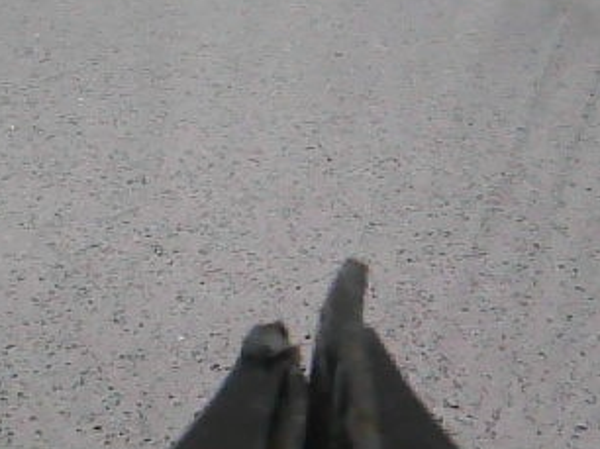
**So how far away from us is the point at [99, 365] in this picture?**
36.7 cm

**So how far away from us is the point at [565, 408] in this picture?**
36.4 cm

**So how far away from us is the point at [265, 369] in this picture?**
10.4 cm

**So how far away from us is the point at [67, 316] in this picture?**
39.0 cm

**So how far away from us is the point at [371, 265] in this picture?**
43.5 cm

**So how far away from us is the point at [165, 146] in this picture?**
51.8 cm

